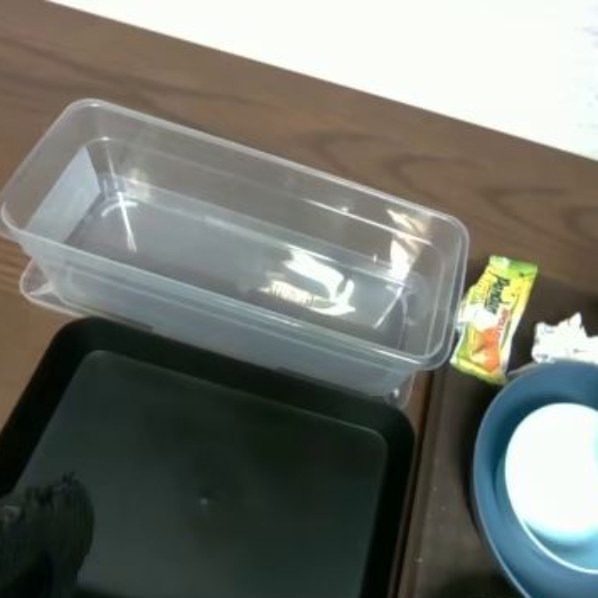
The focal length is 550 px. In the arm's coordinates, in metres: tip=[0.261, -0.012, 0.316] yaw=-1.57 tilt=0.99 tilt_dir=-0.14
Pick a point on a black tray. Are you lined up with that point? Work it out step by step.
Black tray: pixel (238, 464)
Going straight down, the gripper lands at: (238, 583)
Error right in the picture: about -0.009 m
Error up in the picture: about 0.078 m
Picture right, in the arm's axes = (cos(yaw), sin(yaw)) = (cos(-1.57), sin(-1.57)) = (0.001, -1.000)
Picture up, in the arm's axes = (-sin(yaw), cos(yaw)) = (1.000, 0.001)
Move = error right * picture right + error up * picture up = -0.009 * (0.001, -1.000) + 0.078 * (1.000, 0.001) = (0.078, 0.009) m
Goal = tip + move = (0.261, -0.012) + (0.078, 0.009) = (0.339, -0.003) m
Distance to move = sqrt(0.078^2 + 0.009^2) = 0.079 m
Lined up (within 0.02 m)? 0.079 >= 0.02, so no
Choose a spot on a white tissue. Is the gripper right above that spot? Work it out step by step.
White tissue: pixel (561, 342)
Going straight down, the gripper lands at: (238, 583)
Error right in the picture: about 0.261 m
Error up in the picture: about 0.195 m
Picture right, in the arm's axes = (cos(yaw), sin(yaw)) = (cos(-1.57), sin(-1.57)) = (0.001, -1.000)
Picture up, in the arm's axes = (-sin(yaw), cos(yaw)) = (1.000, 0.001)
Move = error right * picture right + error up * picture up = 0.261 * (0.001, -1.000) + 0.195 * (1.000, 0.001) = (0.195, -0.261) m
Goal = tip + move = (0.261, -0.012) + (0.195, -0.261) = (0.456, -0.273) m
Distance to move = sqrt(0.195^2 + (-0.261)^2) = 0.326 m
Lined up (within 0.02 m)? 0.326 >= 0.02, so no
